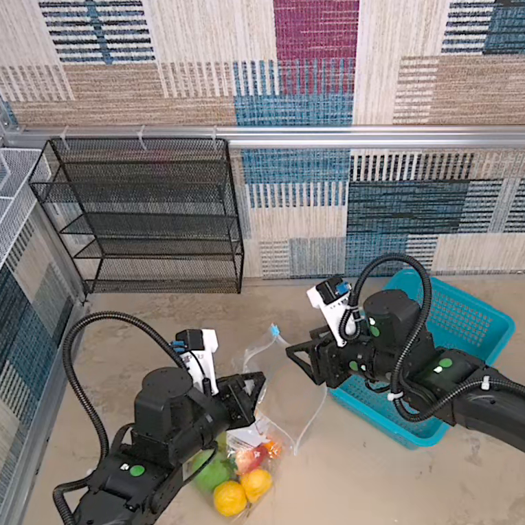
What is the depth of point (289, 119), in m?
0.954
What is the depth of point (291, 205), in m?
1.113
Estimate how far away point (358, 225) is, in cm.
115.4
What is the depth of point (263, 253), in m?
1.205
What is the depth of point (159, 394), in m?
0.576
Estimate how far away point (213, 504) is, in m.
0.861
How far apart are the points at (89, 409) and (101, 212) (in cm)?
61.0
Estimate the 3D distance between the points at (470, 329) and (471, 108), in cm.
42.1
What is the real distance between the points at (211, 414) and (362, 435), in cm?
38.6
